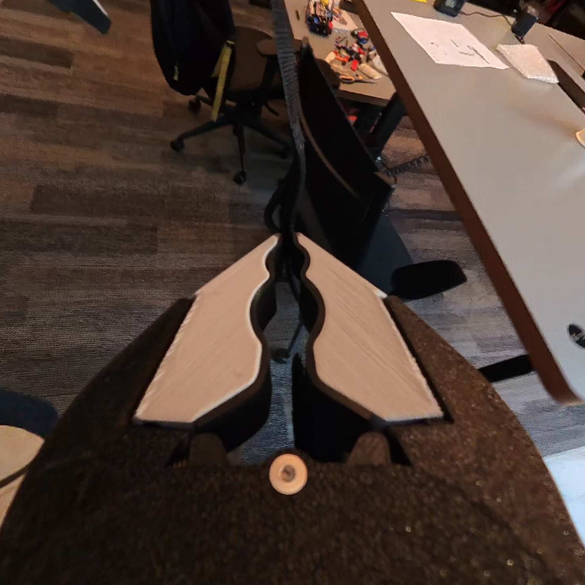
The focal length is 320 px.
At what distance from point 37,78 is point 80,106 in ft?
0.93

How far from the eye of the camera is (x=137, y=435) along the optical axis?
0.208 feet

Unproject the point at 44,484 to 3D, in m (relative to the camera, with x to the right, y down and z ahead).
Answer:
(-0.042, 0.032, 0.057)

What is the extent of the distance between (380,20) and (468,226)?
0.61 m

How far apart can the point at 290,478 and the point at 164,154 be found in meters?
1.92

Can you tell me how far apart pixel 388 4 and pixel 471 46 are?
251mm

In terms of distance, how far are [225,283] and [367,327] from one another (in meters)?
0.04

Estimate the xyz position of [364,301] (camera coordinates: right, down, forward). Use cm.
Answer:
(2.1, 0.2, 9.4)

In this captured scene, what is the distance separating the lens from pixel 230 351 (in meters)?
0.08

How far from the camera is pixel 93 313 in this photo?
123.3 cm

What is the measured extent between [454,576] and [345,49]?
179.2cm

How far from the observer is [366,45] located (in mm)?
1468

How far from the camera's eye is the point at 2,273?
1.20m

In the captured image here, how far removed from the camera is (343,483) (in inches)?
2.08

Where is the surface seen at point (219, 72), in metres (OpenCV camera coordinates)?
(-0.290, -0.884, 1.214)

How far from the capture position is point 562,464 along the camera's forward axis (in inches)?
59.87

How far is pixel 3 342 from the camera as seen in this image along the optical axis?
111.2 centimetres

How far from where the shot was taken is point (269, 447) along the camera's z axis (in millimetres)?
1206
